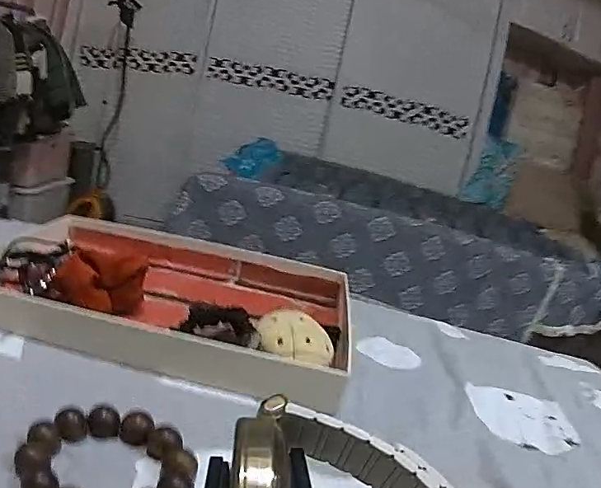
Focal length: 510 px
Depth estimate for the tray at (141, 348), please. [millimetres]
331 millimetres
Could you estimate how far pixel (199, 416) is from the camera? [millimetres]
298 millimetres
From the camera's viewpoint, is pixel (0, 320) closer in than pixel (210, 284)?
Yes
